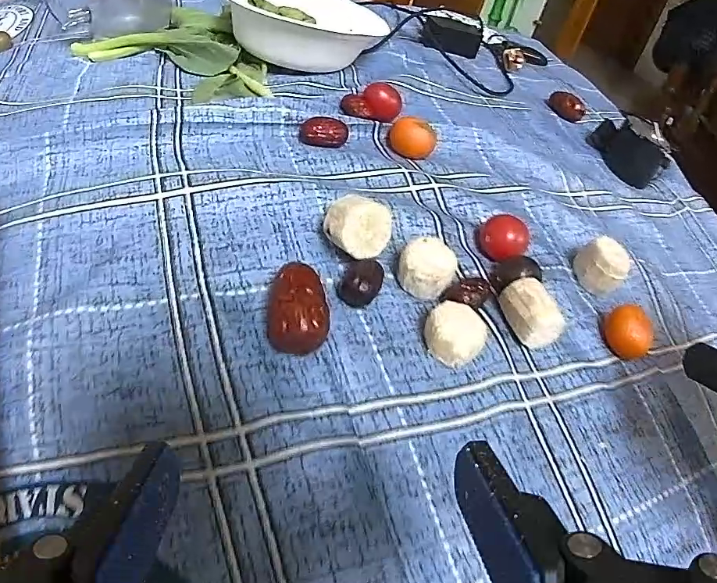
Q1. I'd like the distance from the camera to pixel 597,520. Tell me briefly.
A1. Maybe 18.9 cm.

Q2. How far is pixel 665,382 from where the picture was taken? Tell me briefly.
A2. 25.8 cm or so.

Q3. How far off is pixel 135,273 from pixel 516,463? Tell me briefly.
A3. I get 20.0 cm.

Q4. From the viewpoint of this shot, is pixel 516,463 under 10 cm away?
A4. Nope

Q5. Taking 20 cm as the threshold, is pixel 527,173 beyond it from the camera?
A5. Yep

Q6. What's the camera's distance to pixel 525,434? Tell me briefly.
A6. About 21.2 cm from the camera.

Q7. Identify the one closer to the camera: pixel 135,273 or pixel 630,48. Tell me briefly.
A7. It's pixel 135,273.

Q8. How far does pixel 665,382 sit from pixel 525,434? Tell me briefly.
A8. roughly 12.8 cm

